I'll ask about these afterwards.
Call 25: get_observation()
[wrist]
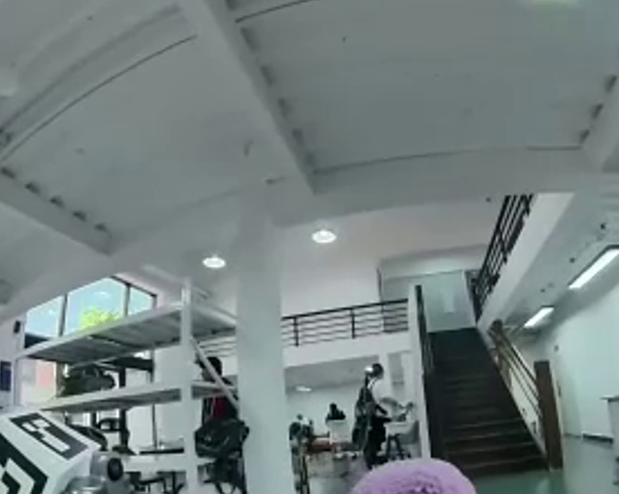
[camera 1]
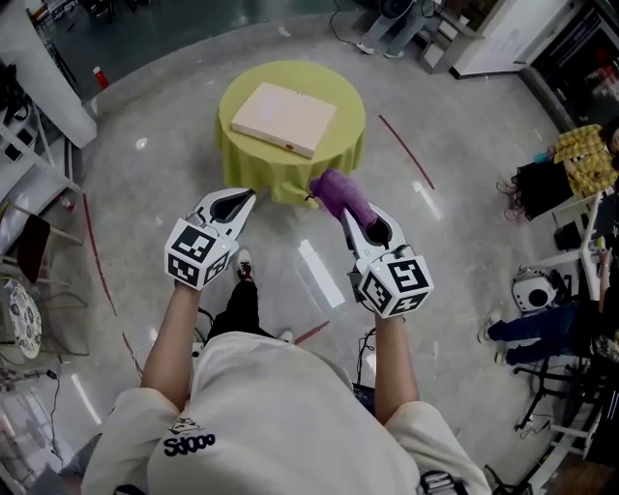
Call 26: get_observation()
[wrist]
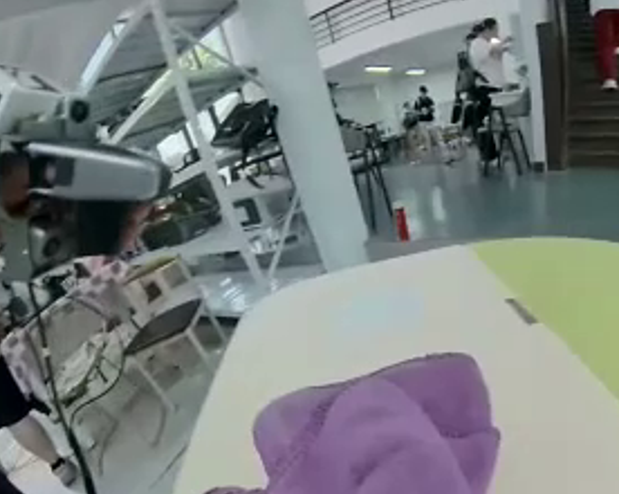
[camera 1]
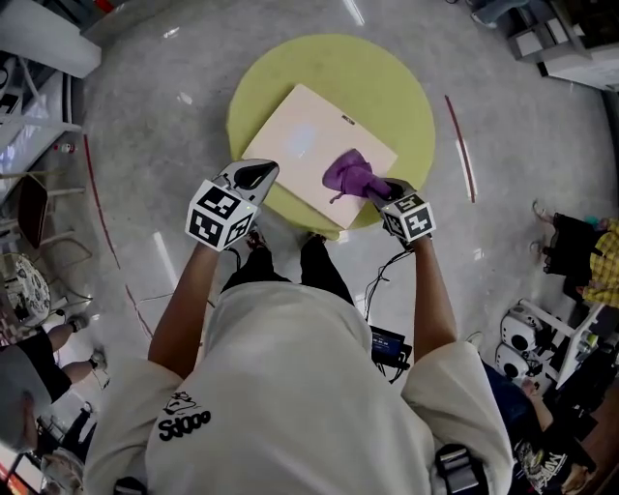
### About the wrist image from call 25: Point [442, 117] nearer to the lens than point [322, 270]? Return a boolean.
True

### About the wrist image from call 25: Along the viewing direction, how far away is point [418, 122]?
2.10 m

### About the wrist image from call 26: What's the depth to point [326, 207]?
2.02 m

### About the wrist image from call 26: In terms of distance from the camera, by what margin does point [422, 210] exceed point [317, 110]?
0.60 m

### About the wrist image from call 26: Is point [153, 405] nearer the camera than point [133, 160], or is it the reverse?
Point [133, 160]

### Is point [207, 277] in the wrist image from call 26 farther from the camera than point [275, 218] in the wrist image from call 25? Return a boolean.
True

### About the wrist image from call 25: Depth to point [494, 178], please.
2.14 m

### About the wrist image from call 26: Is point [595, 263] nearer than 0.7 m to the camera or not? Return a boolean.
True

